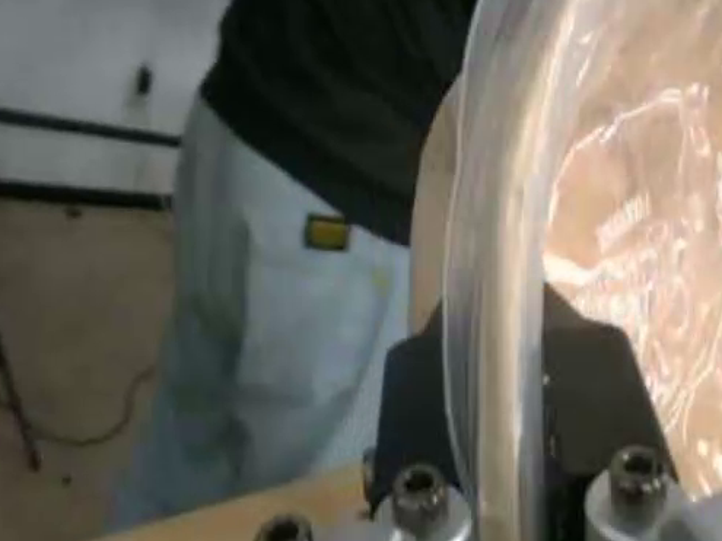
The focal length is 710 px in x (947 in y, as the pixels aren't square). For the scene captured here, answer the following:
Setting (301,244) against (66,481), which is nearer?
(301,244)

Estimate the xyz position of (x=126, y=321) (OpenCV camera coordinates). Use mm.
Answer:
(-670, 113, 2134)

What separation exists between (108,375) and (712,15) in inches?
76.27

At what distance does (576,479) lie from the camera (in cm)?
10.2

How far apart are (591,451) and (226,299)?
0.75m

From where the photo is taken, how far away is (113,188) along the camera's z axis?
2565 millimetres

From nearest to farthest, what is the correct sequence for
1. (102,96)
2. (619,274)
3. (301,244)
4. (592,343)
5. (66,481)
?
1. (592,343)
2. (619,274)
3. (301,244)
4. (66,481)
5. (102,96)

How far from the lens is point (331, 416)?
2.815ft

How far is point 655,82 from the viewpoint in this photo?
6.85 inches

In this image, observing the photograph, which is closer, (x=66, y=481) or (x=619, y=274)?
(x=619, y=274)

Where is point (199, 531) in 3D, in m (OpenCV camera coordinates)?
(-0.124, 0.153, 0.569)

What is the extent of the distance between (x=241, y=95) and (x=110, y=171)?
6.174 ft

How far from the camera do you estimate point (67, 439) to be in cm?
172.4

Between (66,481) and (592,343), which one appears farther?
(66,481)

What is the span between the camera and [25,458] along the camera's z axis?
5.382 ft

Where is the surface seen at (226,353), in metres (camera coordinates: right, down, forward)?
(-0.153, 0.074, 0.853)

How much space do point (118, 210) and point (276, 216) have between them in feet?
6.27

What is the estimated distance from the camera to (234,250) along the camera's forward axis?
0.83 m

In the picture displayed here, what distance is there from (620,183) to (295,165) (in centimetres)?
62.9

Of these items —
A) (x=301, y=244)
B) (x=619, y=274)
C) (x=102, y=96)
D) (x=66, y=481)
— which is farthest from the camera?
(x=102, y=96)

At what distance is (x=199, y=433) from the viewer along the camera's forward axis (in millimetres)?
900

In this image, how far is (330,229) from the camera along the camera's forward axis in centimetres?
78.8

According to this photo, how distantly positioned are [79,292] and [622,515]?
2215mm
